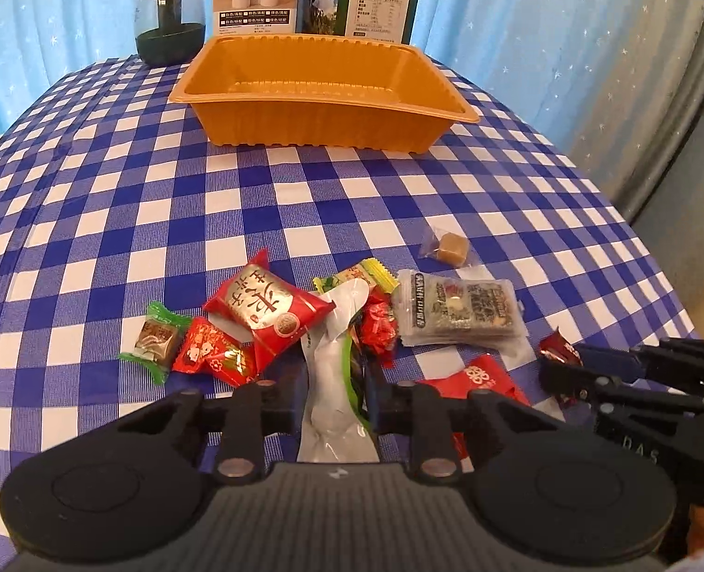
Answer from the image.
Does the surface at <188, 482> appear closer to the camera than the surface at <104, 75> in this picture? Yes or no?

yes

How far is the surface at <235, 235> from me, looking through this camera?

About 23.0 centimeters from the camera.

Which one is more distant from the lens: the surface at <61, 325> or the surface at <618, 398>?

It would be the surface at <61, 325>.

